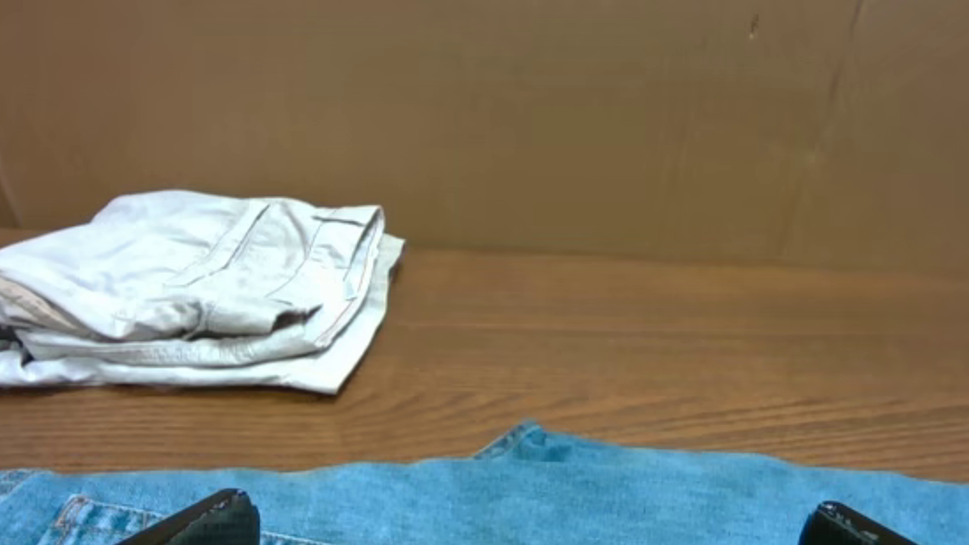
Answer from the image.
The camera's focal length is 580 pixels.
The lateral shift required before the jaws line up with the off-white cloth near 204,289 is 0.24 metres to the left.
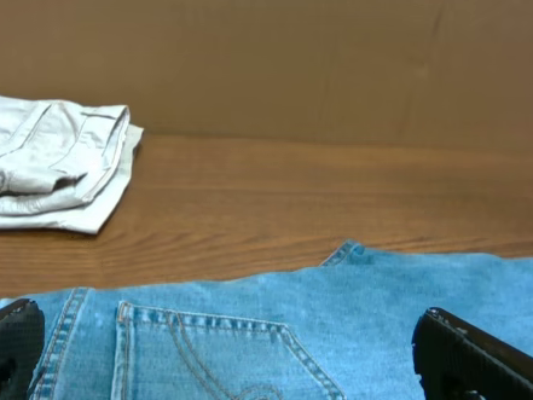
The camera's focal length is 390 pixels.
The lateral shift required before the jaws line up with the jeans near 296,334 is 0.05 metres to the right.
